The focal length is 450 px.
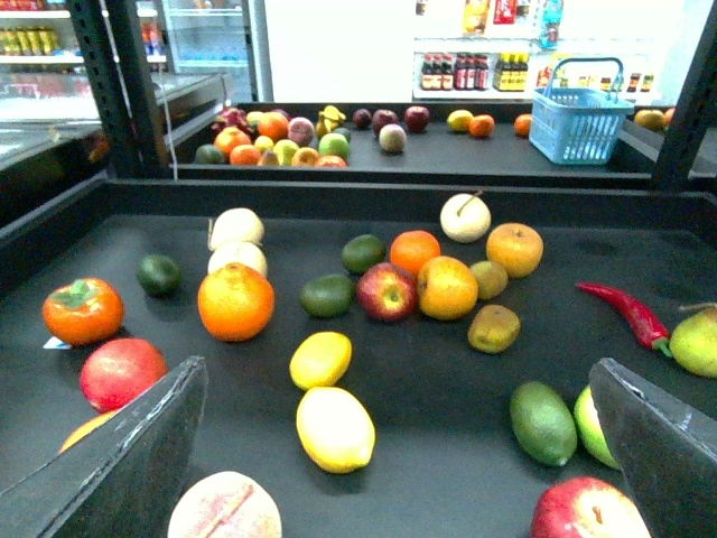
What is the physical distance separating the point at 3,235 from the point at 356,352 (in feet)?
2.039

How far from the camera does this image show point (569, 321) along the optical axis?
646 millimetres

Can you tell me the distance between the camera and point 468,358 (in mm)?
581

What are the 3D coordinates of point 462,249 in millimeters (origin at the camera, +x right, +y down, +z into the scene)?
(195, -47, 844)

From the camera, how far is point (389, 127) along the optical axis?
1356 millimetres

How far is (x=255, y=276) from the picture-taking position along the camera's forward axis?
60.1 cm

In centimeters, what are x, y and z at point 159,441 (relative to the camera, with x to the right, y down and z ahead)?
(-3.6, 3.0, 7.9)

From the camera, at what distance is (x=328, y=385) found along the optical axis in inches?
20.42

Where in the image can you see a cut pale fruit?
(225, 510)

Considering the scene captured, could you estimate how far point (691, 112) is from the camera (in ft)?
2.756

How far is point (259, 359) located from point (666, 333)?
0.534m

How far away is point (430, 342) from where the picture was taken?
60.7cm

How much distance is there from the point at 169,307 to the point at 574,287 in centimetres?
64.1

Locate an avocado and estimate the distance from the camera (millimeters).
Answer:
(543, 421), 442 millimeters

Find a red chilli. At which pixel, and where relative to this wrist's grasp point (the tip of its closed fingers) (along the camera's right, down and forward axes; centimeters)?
(626, 311), offset (37.9, 3.0, 53.9)

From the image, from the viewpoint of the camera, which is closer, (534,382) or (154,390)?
(154,390)

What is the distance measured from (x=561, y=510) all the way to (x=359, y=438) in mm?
179

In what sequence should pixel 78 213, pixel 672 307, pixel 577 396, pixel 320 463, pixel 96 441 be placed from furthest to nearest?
pixel 78 213 > pixel 672 307 > pixel 577 396 > pixel 320 463 > pixel 96 441

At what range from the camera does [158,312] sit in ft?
2.193

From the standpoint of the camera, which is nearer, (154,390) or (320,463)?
(154,390)
